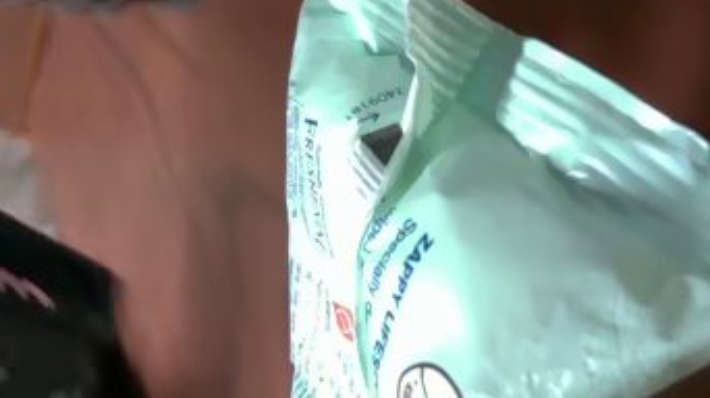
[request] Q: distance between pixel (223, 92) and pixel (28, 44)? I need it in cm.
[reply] 51.3 cm
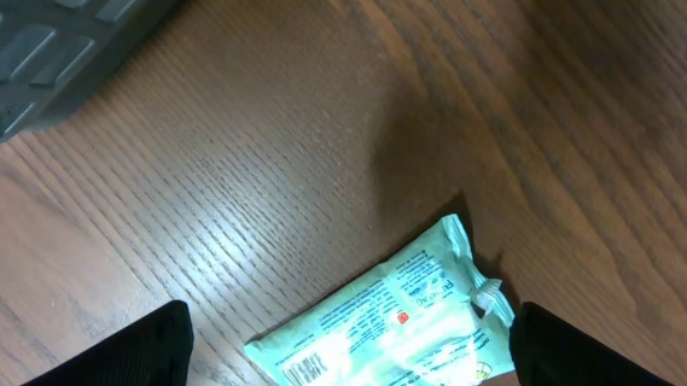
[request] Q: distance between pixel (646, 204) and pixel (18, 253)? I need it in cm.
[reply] 34.4 cm
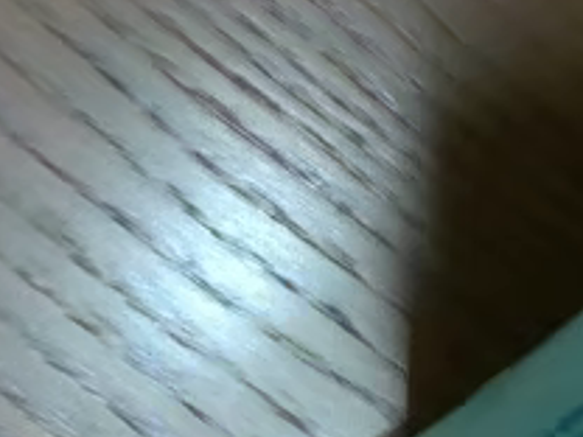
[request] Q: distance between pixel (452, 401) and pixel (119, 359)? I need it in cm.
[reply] 3.9 cm
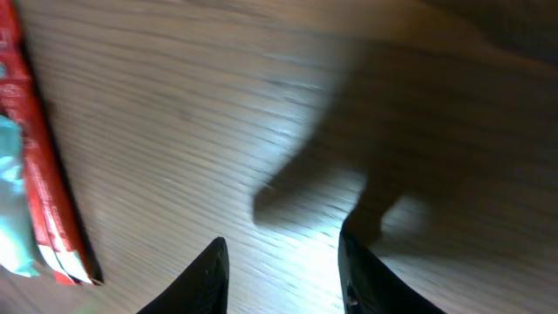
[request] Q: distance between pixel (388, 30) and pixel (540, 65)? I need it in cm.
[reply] 3.3 cm
